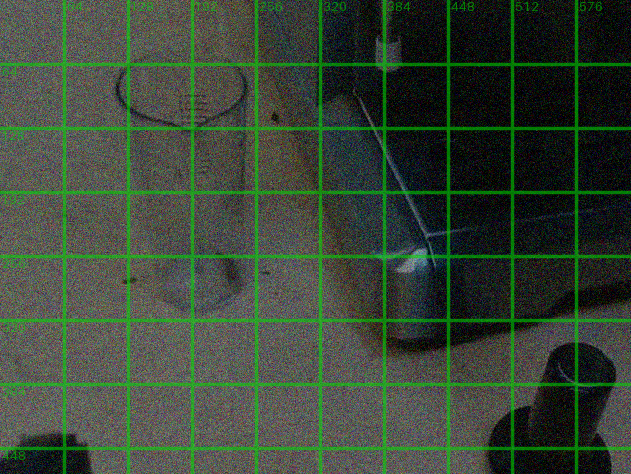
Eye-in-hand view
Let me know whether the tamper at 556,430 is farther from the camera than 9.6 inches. Yes.
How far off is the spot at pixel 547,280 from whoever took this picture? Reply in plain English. In camera coordinates, the spot at pixel 547,280 has a depth of 15.9 inches.
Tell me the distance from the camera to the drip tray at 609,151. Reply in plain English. The camera sees the drip tray at 609,151 at a depth of 17.2 inches.
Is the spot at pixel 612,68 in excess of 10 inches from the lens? Yes.
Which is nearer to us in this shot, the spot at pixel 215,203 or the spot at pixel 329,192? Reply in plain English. Between the spot at pixel 329,192 and the spot at pixel 215,203, the nearer to the camera turns out to be the spot at pixel 215,203.
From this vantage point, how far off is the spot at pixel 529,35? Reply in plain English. The spot at pixel 529,35 is at a depth of 18.6 inches.
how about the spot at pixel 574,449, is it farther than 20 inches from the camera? No.
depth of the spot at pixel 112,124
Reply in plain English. The camera's distance to the spot at pixel 112,124 comes out to 21.0 inches.
